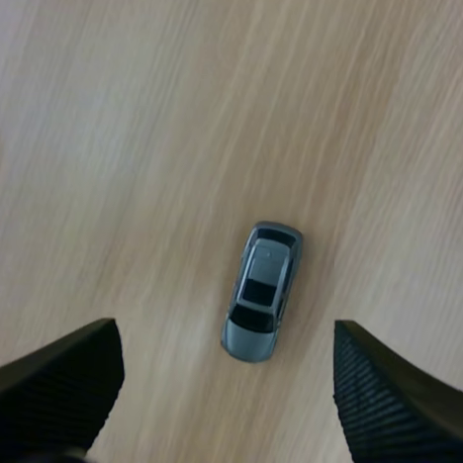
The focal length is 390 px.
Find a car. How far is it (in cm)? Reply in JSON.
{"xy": [272, 254], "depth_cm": 17.5}
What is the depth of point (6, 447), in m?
0.07
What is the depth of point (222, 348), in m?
0.20
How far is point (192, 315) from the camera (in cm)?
19.5
